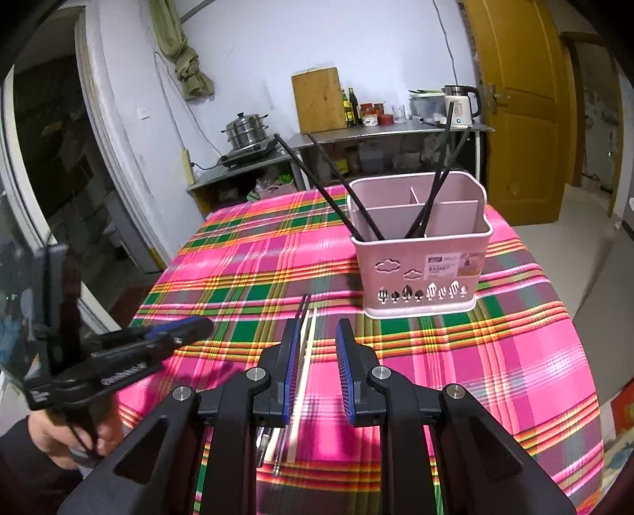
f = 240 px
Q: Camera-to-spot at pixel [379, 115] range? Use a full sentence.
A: By my estimate, the spot at pixel [379, 115] is 1.291 m from the camera.
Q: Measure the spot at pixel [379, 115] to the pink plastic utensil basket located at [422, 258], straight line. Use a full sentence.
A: The direct distance between the spot at pixel [379, 115] and the pink plastic utensil basket located at [422, 258] works out to 1.457 m.
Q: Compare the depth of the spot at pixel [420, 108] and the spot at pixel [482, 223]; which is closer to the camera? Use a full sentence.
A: Of the spot at pixel [420, 108] and the spot at pixel [482, 223], nearest the camera position is the spot at pixel [482, 223].
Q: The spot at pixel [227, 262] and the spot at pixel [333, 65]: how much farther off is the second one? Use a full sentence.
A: From the viewpoint, the spot at pixel [333, 65] is farther than the spot at pixel [227, 262] by approximately 0.712 m.
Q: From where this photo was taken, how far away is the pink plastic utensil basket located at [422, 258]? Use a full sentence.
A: From the lens, the pink plastic utensil basket located at [422, 258] is about 0.224 m away.
